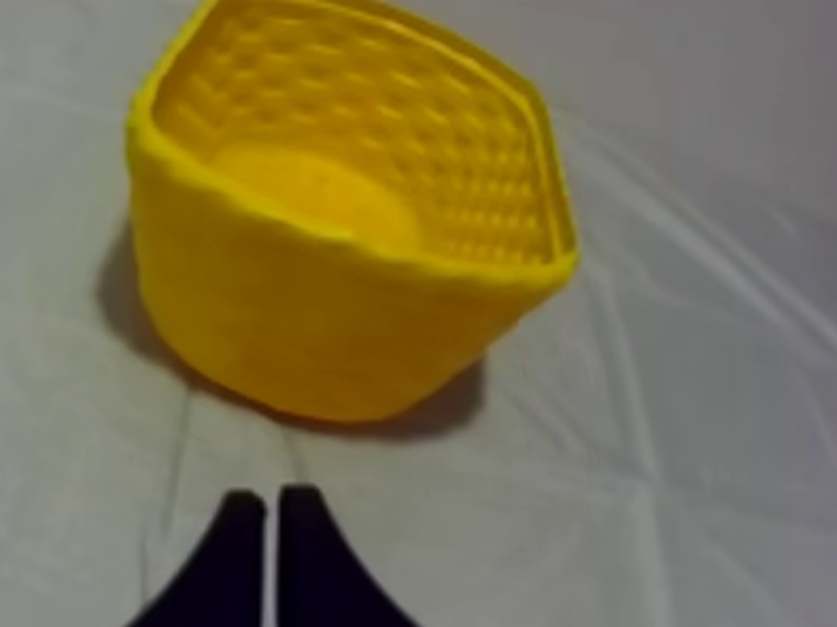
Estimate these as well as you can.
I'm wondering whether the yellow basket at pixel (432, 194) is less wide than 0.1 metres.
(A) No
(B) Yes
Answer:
(A)
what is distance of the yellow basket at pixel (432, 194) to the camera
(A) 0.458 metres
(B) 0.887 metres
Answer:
(A)
